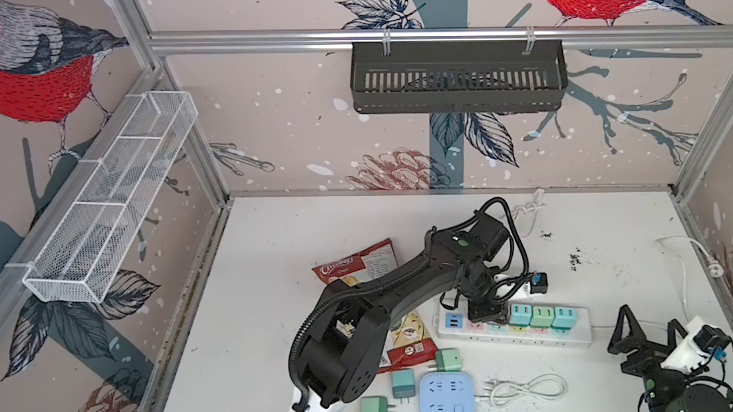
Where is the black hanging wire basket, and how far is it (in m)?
(386, 76), 0.956 m
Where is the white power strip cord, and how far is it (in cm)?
(716, 269), 110.5 cm
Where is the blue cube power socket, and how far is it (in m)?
(447, 402), 0.864 m
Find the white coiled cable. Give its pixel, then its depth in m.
(546, 384), 0.908 m
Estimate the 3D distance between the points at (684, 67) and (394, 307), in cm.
84.3
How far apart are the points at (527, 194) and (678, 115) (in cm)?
38.4
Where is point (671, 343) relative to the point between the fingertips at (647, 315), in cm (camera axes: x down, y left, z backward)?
4.8, -4.2, -0.5
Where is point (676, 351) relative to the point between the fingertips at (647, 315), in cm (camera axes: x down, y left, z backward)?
3.5, 0.5, 10.1
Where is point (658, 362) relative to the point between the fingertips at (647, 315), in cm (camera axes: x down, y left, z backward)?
5.3, 2.5, 9.1
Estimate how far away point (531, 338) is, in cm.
94.4
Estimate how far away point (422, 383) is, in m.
0.883
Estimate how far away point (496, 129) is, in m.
1.156
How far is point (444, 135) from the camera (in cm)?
116.1
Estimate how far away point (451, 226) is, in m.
0.809
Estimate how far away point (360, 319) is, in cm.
61.1
